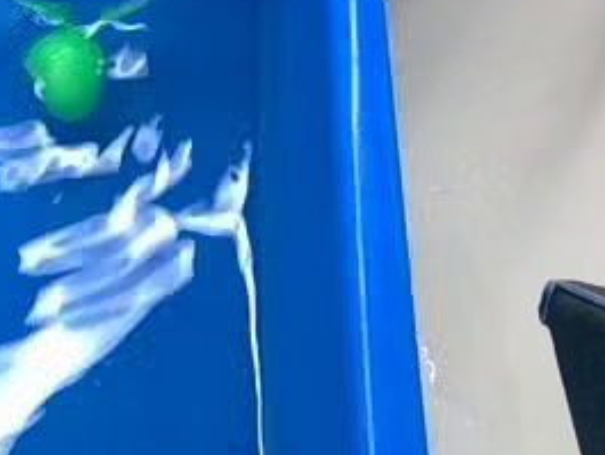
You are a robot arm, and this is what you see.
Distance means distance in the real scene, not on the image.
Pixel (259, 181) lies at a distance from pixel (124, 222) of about 3 centimeters.
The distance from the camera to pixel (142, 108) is 21 centimeters.
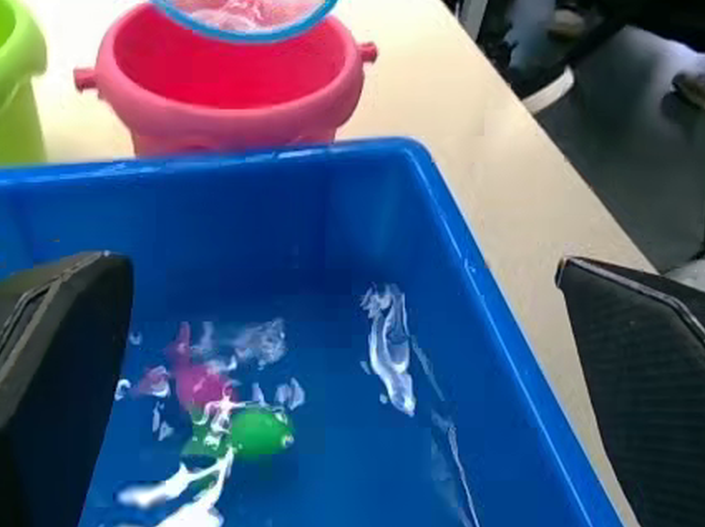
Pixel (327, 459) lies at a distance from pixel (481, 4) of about 129 centimeters.
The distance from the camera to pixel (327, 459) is 23 centimeters.
